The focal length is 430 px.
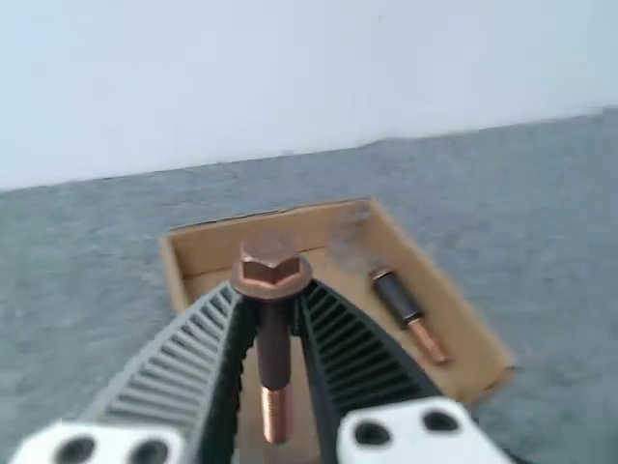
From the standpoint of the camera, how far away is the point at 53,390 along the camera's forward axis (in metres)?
0.250

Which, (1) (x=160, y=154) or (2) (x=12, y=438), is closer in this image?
(2) (x=12, y=438)

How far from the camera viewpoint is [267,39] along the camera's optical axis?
0.427 m

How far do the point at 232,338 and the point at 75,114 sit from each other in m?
0.380

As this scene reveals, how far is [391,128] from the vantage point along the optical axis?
558 mm

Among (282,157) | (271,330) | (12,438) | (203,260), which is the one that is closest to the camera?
(271,330)

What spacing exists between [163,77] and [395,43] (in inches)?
10.01

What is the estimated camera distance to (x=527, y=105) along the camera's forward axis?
24.81 inches

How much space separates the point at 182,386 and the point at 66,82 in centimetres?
38.3

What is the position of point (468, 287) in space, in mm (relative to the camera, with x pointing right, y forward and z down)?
(134, 363, 44)

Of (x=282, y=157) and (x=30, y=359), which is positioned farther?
(x=282, y=157)

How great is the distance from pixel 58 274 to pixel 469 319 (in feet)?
0.967

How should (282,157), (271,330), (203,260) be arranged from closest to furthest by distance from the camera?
(271,330) < (203,260) < (282,157)

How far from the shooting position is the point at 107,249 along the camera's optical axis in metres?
0.355

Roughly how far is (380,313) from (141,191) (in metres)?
0.265

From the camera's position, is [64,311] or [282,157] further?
[282,157]

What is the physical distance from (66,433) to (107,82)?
1.280 ft

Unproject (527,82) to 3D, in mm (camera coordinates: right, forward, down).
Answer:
(303, 602, -209)

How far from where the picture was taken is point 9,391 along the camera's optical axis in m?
0.247

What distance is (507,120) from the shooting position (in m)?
0.634

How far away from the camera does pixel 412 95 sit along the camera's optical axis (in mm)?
539

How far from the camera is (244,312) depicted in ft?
0.363

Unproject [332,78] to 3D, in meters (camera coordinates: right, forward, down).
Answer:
(0.027, 0.482, -0.172)
